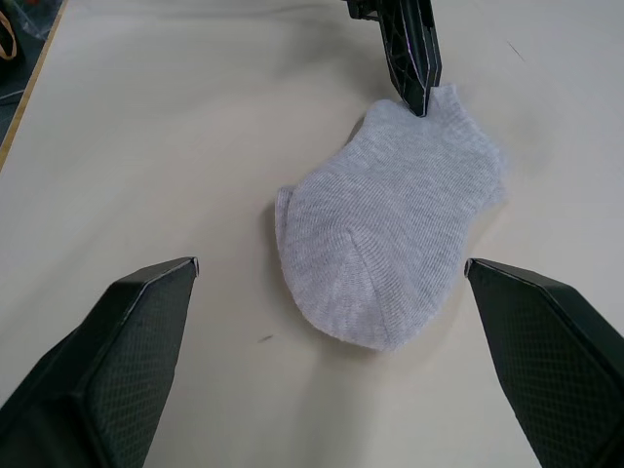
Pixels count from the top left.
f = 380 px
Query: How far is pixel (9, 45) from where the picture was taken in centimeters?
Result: That's 88.2 cm.
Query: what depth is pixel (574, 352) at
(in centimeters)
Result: I'd say 6.3 cm.
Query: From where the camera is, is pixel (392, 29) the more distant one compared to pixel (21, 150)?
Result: Yes.
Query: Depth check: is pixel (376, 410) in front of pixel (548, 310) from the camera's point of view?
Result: No.
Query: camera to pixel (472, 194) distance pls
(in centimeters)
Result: Somewhere near 18.3 cm.
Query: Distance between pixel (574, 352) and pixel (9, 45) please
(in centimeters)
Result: Around 121.2 cm, point to point.
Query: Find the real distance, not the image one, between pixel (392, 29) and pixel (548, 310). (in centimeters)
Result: Looks like 19.1 cm.
